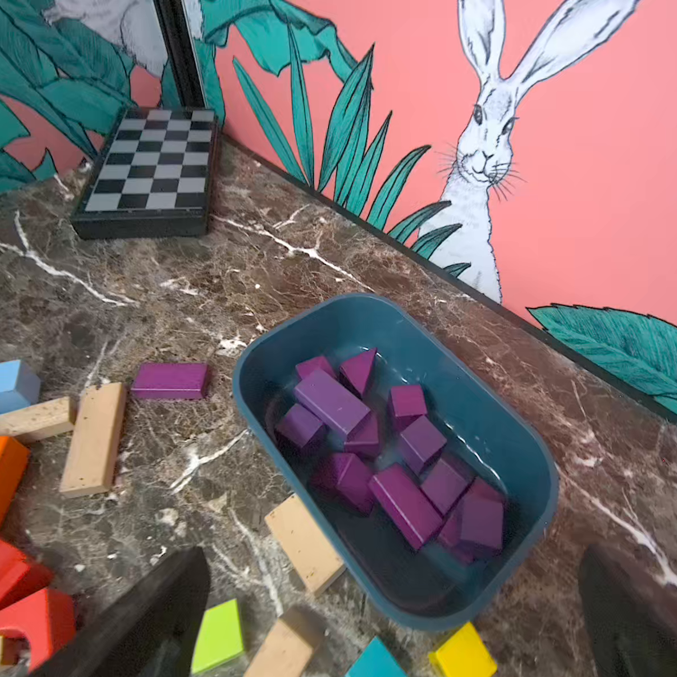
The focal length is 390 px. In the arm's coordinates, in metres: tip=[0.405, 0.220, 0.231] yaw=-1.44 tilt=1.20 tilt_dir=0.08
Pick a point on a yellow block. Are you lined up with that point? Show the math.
Yellow block: at (462, 660)
Going straight down, the gripper lands at: (345, 665)
Error right in the picture ≈ 0.072 m
Error up in the picture ≈ 0.002 m
Picture right, in the arm's axes = (cos(yaw), sin(yaw)) = (cos(-1.44), sin(-1.44)) = (0.130, -0.991)
Picture up, in the arm's axes = (-sin(yaw), cos(yaw)) = (0.991, 0.130)
Move = error right · picture right + error up · picture up = 0.072 · (0.130, -0.991) + 0.002 · (0.991, 0.130) = (0.011, -0.071) m
Target = tip + move = (0.405, 0.220) + (0.011, -0.071) = (0.416, 0.149) m
Distance to move = √(0.011² + (-0.071)²) = 0.072 m
Lined up (within 0.02 m)? 0.072 ≥ 0.02, so no
